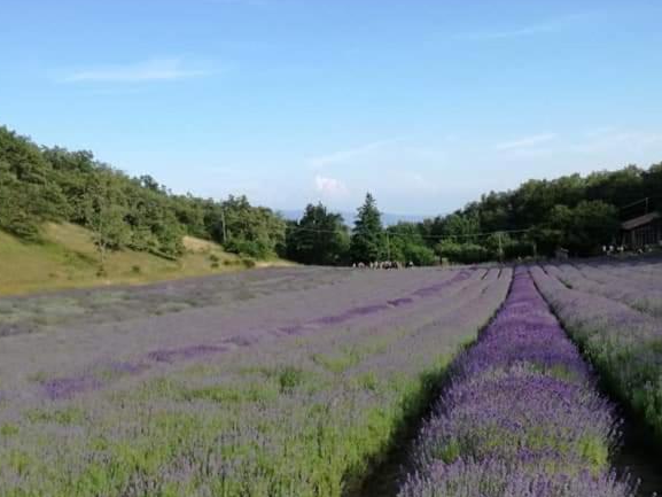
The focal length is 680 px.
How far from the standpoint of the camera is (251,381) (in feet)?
25.1

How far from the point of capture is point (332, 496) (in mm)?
4429

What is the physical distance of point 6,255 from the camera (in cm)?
5235

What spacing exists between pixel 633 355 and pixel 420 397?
8.48 feet

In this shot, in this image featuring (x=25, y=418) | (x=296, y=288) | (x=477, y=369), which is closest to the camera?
(x=25, y=418)

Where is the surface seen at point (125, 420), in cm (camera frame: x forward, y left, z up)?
(576, 177, -149)

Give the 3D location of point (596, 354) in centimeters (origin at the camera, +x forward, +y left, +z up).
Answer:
(952, -369, -148)

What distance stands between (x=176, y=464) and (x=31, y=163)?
72.1m

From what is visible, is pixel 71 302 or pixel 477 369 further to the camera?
pixel 71 302

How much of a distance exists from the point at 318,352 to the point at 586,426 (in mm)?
5409

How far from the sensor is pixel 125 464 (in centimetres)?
455

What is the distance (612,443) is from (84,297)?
2857 cm

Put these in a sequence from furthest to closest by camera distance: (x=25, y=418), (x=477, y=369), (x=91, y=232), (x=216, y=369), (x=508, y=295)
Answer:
(x=91, y=232), (x=508, y=295), (x=216, y=369), (x=477, y=369), (x=25, y=418)

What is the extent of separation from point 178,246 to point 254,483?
68694 mm

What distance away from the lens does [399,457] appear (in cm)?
634

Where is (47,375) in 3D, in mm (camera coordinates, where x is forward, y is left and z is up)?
(9280, 3946, -1778)

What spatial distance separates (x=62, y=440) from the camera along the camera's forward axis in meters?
5.13

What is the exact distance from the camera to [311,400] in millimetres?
6463

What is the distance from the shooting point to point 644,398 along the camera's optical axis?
20.8 feet

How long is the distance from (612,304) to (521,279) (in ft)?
69.4

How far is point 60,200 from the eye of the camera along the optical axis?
6378 centimetres

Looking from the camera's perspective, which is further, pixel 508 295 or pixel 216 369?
pixel 508 295

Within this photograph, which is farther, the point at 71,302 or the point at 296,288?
the point at 296,288
